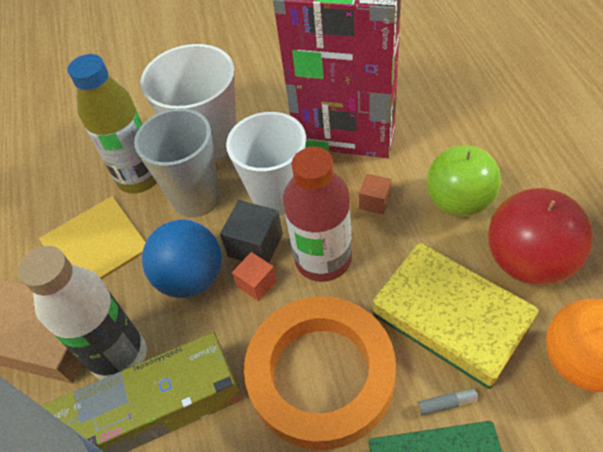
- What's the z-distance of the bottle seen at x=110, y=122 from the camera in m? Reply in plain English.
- The bottle seen at x=110, y=122 appears at a camera distance of 0.526m.
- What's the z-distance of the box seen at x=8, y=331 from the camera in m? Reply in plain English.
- The box seen at x=8, y=331 appears at a camera distance of 0.489m.
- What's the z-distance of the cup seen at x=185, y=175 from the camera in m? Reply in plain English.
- The cup seen at x=185, y=175 appears at a camera distance of 0.518m.
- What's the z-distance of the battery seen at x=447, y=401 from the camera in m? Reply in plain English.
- The battery seen at x=447, y=401 appears at a camera distance of 0.447m.
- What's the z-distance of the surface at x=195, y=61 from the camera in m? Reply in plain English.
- The surface at x=195, y=61 appears at a camera distance of 0.600m.
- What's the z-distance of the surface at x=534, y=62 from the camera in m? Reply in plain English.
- The surface at x=534, y=62 appears at a camera distance of 0.659m.
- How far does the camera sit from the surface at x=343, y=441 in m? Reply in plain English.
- Relative to the camera, the surface at x=343, y=441 sits at a depth of 0.434m.
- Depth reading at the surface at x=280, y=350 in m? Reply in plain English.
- The z-distance from the camera to the surface at x=280, y=350 is 0.488m.
